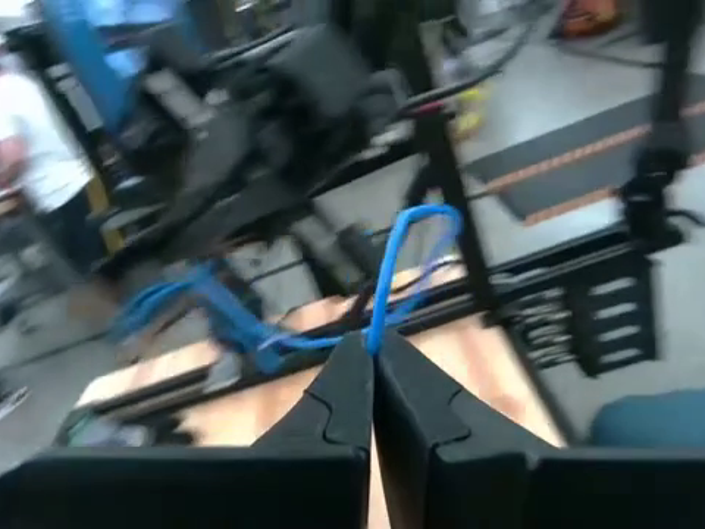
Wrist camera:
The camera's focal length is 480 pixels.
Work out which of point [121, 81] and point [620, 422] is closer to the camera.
point [620, 422]
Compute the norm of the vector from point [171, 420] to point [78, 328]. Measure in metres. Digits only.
2.789
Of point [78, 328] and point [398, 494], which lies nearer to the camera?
point [398, 494]
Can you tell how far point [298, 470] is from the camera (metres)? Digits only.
0.033
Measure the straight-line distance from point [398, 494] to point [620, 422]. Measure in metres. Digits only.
0.607
